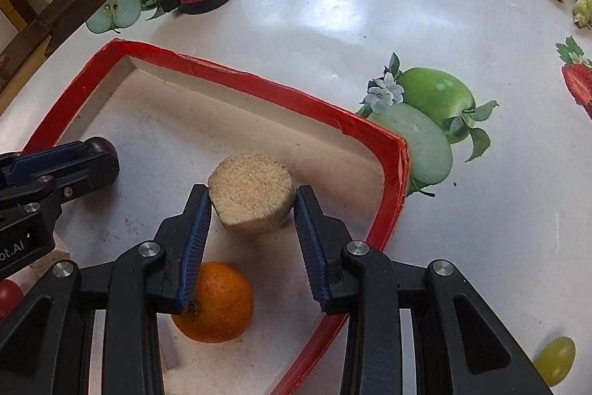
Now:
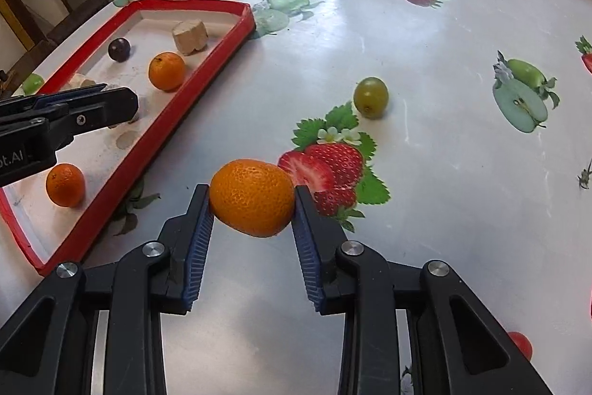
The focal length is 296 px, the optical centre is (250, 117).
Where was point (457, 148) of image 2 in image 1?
out of view
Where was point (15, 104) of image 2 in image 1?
moved
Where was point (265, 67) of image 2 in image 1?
hidden
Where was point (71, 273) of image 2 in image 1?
on the gripper
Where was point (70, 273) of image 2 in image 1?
on the gripper
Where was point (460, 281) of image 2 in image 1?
on the gripper
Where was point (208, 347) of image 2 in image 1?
out of view
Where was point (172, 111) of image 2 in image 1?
out of view
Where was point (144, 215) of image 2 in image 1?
out of view
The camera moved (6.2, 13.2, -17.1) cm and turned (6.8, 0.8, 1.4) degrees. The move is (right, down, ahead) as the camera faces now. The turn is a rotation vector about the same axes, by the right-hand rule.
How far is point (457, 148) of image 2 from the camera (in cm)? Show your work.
Match in image 1: out of view, so can't triangulate
Depth by eye ≈ 16.5 cm
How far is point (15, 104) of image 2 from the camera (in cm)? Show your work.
Match in image 1: it moved, so can't triangulate
Depth by eye ≈ 13.9 cm
